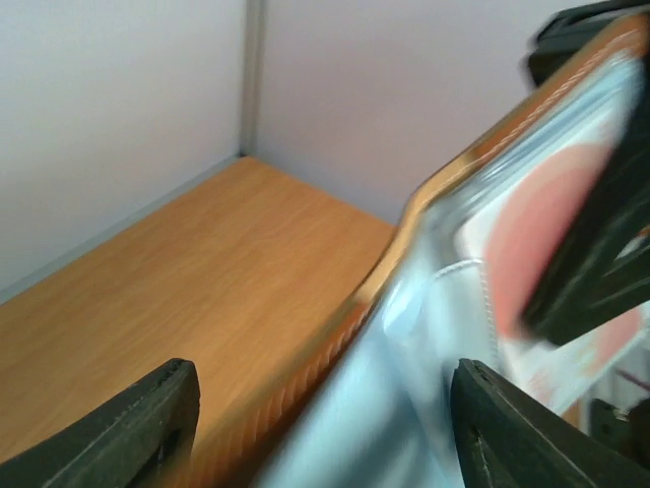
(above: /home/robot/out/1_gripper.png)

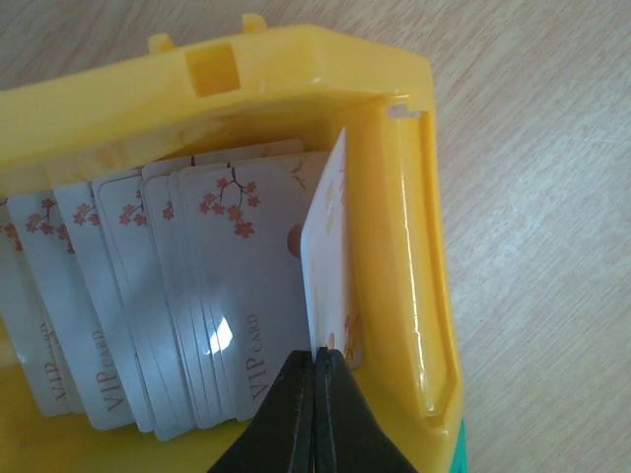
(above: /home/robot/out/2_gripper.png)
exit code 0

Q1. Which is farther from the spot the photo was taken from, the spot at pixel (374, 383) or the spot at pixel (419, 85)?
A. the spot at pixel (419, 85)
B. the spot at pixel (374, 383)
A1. B

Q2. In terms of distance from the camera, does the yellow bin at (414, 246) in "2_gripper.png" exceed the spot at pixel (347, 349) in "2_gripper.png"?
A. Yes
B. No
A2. B

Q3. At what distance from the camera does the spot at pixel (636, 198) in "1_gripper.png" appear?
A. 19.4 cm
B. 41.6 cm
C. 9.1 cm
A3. C

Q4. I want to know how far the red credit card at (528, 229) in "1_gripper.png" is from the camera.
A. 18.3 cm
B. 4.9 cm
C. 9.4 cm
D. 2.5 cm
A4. C

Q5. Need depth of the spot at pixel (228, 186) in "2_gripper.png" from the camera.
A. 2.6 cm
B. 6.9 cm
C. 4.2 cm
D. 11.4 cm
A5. D

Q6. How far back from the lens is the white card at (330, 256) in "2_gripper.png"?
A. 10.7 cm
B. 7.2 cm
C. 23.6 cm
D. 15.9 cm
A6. A

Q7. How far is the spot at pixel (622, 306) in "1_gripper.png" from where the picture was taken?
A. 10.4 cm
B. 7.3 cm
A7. A

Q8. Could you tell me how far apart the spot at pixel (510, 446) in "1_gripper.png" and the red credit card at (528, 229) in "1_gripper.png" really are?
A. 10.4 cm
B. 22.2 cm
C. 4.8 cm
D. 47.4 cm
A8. C

